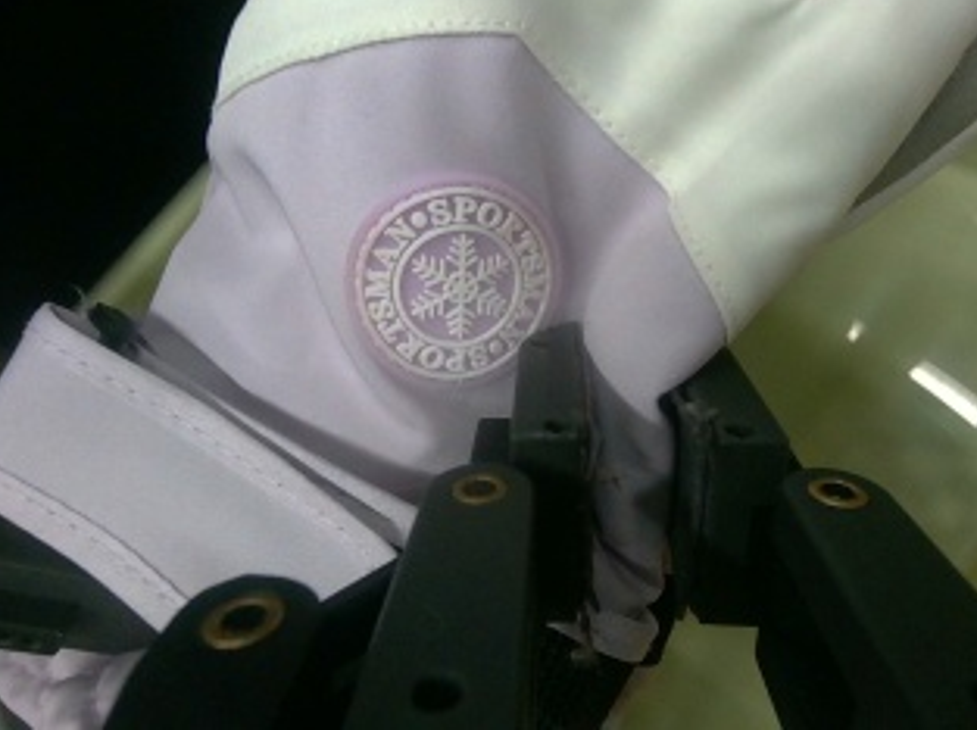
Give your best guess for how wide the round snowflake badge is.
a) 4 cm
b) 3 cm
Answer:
b
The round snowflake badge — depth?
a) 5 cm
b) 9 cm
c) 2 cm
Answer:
b
